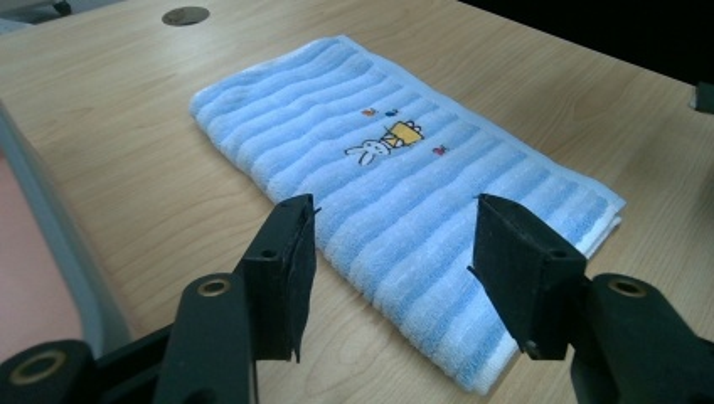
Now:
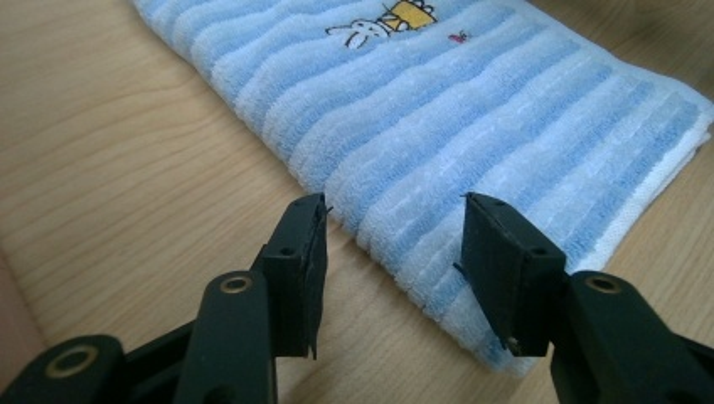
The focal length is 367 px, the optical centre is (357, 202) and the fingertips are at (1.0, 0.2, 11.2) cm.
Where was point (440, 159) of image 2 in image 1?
[427, 245]
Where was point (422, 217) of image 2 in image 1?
[415, 287]
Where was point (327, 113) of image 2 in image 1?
[350, 216]
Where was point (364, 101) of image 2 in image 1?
[374, 205]
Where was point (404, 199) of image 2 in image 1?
[403, 275]
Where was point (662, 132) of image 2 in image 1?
[581, 220]
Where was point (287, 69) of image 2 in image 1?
[320, 185]
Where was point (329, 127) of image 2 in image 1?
[351, 226]
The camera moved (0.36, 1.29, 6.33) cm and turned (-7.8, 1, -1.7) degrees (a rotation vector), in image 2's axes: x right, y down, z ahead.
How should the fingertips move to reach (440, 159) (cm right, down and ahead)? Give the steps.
Match in image 1: (427, 245)
Lens distortion: small
Corrected for the turn = (427, 245) rotated by (7.8, -1, 1.7) degrees = (419, 197)
Parallax in y = 197 − 159 = 38 px
Pixels from centre = 197 − 202 = -5 px
Depth = (focal length × move down − pixels from centre × move ahead) / parallax = (367 × 1.29 − (-5) × 6.33) / 38 = (473.43 − (-31.65)) / 38 = 505.08 / 38 = 13.3 cm
Right of the camera = (x − centre x) × depth / focal length = (440 − 357) × 13.3 / 367 = 3.0 cm
Down from the camera = (y − centre y) × depth / focal length = (159 − 202) × 13.3 / 367 = -1.6 cm
Offset = (right, down, depth) − fingertips = (3.0, -1.6, 13.3) − (1.0, 0.2, 11.2) = (2.0, -1.8, 2.1) cm
Is that point where the fingertips would close? no
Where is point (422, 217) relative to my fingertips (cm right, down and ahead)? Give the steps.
Match in image 1: (415, 287)
Lens distortion: small
Corrected for the turn = (415, 287) rotated by (7.8, -1, 1.7) degrees = (405, 237)
Parallax in y = 237 − 217 = 20 px
Pixels from centre = 237 − 202 = 35 px
Depth = (focal length × move down − pixels from centre × move ahead) / parallax = (367 × 1.29 − 35 × 6.33) / 20 = (473.43 − 221.55) / 20 = 251.88 / 20 = 12.6 cm
Right of the camera = (x − centre x) × depth / focal length = (422 − 357) × 12.6 / 367 = 2.2 cm
Down from the camera = (y − centre y) × depth / focal length = (217 − 202) × 12.6 / 367 = 0.5 cm
Offset = (right, down, depth) − fingertips = (2.2, 0.5, 12.6) − (1.0, 0.2, 11.2) = (1.2, 0.3, 1.4) cm
Is that point where the fingertips would close? maybe
